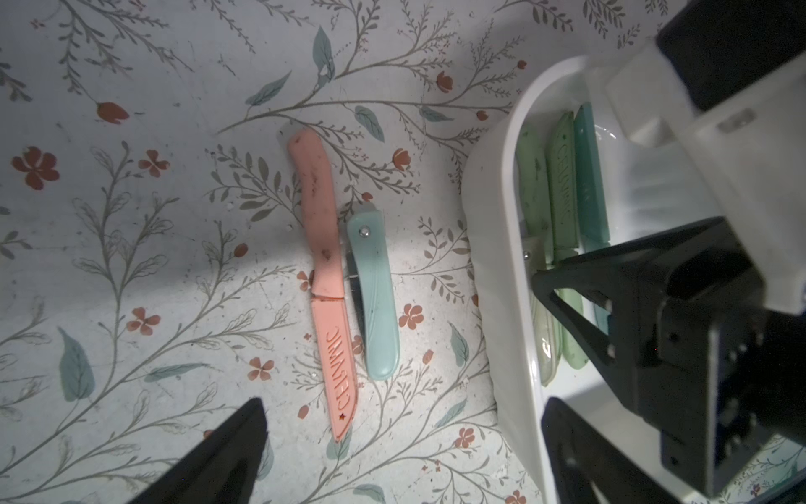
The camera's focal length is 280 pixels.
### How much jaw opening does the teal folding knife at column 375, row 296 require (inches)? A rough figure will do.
1in

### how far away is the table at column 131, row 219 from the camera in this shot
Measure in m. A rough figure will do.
0.14m

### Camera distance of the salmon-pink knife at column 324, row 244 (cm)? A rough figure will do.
16cm

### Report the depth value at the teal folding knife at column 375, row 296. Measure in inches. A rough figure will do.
7in

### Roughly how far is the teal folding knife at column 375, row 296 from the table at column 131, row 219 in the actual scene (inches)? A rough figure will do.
5in

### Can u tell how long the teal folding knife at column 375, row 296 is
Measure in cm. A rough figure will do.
10cm

